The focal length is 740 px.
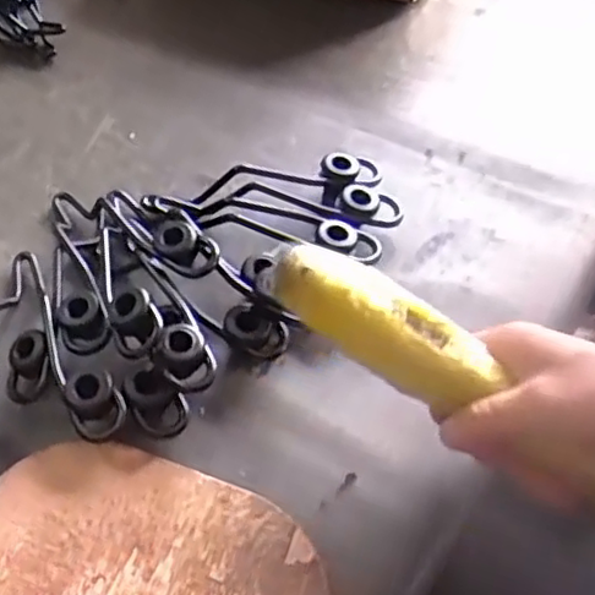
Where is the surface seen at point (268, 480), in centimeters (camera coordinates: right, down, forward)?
(-2.0, 11.3, 48.1)

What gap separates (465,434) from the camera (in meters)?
0.43

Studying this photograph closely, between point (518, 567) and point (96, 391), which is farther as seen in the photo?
point (518, 567)

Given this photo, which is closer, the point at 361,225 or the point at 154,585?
the point at 154,585

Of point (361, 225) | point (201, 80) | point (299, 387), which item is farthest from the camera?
point (201, 80)

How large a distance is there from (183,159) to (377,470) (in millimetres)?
344

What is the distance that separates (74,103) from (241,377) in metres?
0.38

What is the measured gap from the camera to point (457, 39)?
82.8 centimetres

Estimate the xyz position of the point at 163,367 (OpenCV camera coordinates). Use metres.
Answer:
(-0.087, 0.045, 0.481)

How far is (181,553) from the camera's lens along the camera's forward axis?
0.44 meters

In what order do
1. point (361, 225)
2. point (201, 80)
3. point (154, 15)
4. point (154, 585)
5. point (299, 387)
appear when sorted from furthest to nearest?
point (154, 15)
point (201, 80)
point (361, 225)
point (299, 387)
point (154, 585)

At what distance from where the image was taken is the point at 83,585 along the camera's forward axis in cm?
42.0

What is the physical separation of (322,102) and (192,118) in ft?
0.43

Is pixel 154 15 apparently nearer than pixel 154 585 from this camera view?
No

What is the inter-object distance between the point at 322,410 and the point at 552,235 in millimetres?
248

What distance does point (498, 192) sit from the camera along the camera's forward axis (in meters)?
0.66

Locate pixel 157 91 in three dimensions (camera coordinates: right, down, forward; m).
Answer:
(-0.144, -0.214, 0.745)

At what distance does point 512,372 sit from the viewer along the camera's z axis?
43.4 cm

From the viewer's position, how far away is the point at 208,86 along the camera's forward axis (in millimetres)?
759

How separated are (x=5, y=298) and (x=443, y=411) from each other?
0.33 meters

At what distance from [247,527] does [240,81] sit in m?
0.48

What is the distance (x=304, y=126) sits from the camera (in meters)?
0.72

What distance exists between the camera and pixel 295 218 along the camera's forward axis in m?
0.59
